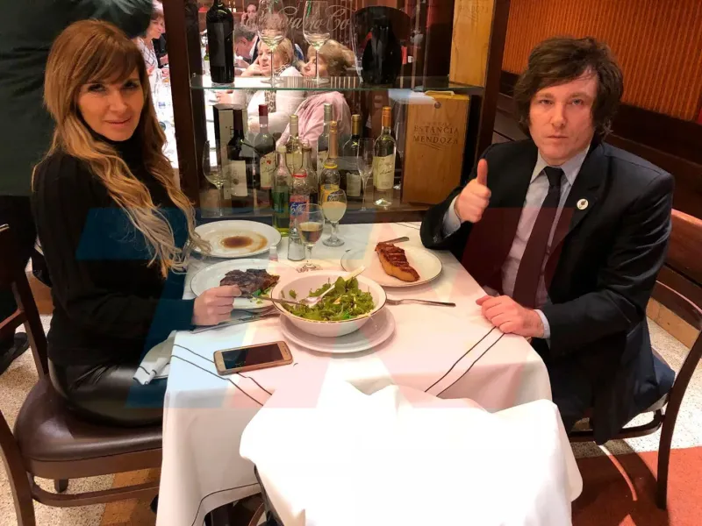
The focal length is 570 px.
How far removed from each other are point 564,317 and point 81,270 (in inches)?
41.3

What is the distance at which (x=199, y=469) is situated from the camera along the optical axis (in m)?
1.05

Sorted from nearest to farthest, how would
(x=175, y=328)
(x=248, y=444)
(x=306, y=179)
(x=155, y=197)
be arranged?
(x=248, y=444), (x=175, y=328), (x=155, y=197), (x=306, y=179)

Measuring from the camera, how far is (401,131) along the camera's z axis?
5.90 ft

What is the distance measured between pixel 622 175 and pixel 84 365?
132 cm

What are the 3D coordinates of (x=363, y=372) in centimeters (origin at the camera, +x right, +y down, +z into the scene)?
(2, 20, 105)

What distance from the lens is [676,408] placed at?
5.02 ft

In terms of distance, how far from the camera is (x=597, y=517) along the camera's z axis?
1.68 meters

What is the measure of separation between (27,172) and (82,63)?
37.0 inches

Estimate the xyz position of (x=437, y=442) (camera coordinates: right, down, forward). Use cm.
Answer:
(14, 29, 90)

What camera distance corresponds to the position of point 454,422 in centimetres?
95

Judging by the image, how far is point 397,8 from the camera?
173 centimetres

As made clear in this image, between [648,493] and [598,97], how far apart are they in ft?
4.07

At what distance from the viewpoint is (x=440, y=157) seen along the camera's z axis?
1.82 m

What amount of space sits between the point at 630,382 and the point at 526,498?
0.74m

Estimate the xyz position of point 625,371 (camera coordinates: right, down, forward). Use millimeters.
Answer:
(670, 265, 1391)

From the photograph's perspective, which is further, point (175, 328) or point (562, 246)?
point (562, 246)

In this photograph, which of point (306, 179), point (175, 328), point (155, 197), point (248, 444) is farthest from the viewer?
point (306, 179)

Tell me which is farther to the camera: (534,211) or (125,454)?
(534,211)

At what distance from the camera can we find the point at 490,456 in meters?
0.87

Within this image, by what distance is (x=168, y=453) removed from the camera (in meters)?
1.00

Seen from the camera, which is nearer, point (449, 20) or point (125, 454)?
point (125, 454)

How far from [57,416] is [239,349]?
51cm
